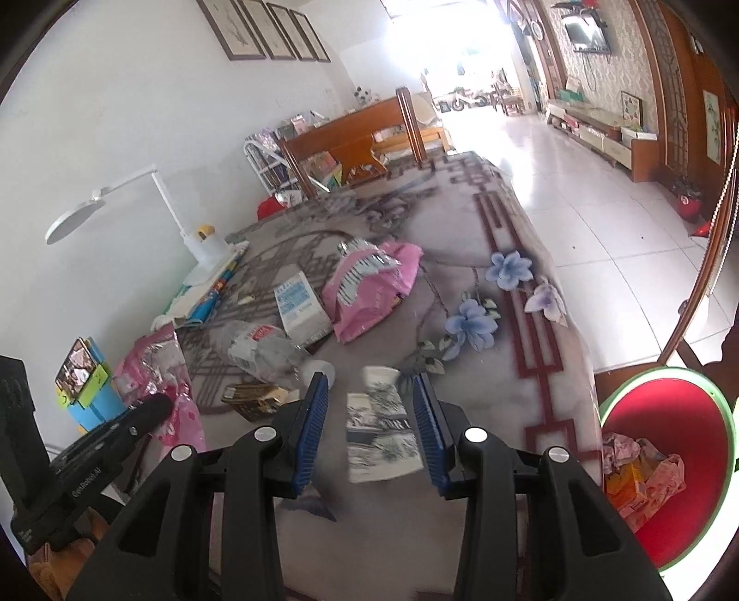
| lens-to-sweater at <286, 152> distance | Not found |
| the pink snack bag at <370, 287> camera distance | 28.8 centimeters |
